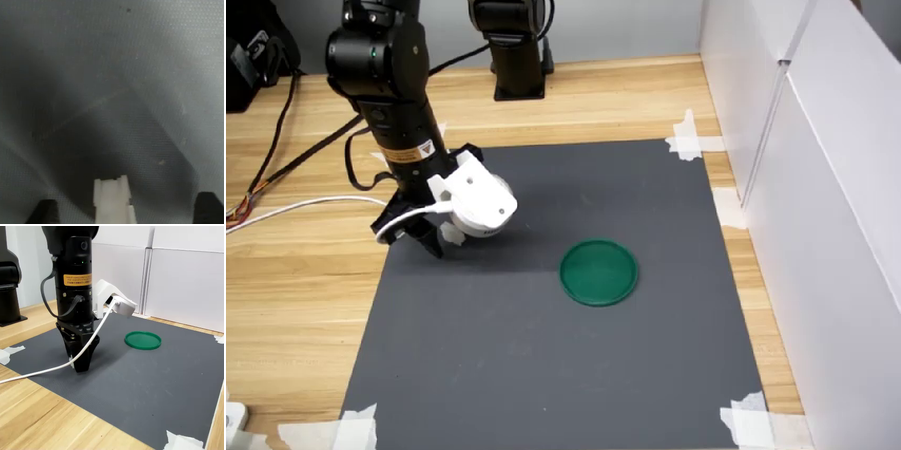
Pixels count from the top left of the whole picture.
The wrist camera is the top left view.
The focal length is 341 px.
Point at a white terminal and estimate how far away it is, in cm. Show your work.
Location: (115, 220)
Edge pixels: (95, 221), (135, 218)
Span in pixels = √((135 - 95)² + (221 - 218)²) = 40 px
True span ≈ 1.3 cm
Depth = focal length · true span / span in pixels = 341 · 1.3 / 40 = 11.1 cm
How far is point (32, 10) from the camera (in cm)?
9.5
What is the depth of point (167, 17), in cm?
9.6
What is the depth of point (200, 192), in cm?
11.5
